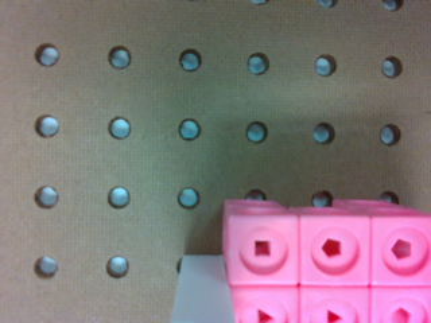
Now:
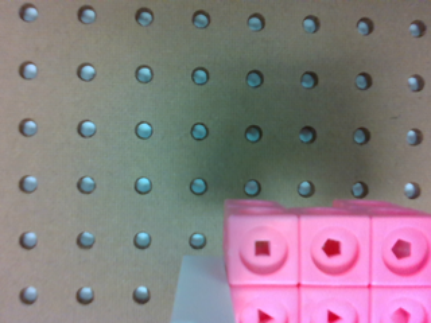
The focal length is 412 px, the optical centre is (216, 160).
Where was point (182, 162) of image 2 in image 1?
[168, 167]
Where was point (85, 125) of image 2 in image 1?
[45, 122]
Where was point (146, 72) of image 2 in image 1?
[122, 54]
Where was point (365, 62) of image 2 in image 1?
[394, 44]
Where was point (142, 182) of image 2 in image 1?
[117, 193]
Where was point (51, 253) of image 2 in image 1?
[3, 283]
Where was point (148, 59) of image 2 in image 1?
[125, 39]
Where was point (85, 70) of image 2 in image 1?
[45, 53]
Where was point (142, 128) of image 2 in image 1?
[117, 125]
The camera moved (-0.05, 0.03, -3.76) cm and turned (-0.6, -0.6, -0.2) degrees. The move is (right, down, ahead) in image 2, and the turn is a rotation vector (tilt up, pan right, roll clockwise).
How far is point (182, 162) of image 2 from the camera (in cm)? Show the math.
Match in image 1: (168, 167)
Lens distortion: small
Corrected for the turn = (168, 167) rotated by (0.6, 0.6, 0.2) degrees = (172, 163)
Parallax in x = 172 - 182 = -10 px
Pixels from centre = 172 - 216 = -44 px
Depth = (focal length × move right - pixels from centre × move ahead) / parallax = (412 × (-0.05) - (-44) × (-3.76)) / (-10) = (-20.6 - 165.44) / (-10) = -186.04 / (-10) = 18.6 cm
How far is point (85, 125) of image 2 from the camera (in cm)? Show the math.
Match in image 1: (45, 122)
Lens distortion: small
Corrected for the turn = (45, 122) rotated by (0.6, 0.6, 0.2) degrees = (50, 117)
Parallax in x = 50 - 85 = -35 px
Pixels from centre = 50 - 216 = -166 px
Depth = (focal length × move right - pixels from centre × move ahead) / parallax = (412 × (-0.05) - (-166) × (-3.76)) / (-35) = (-20.6 - 624.16) / (-35) = -644.76 / (-35) = 18.4 cm
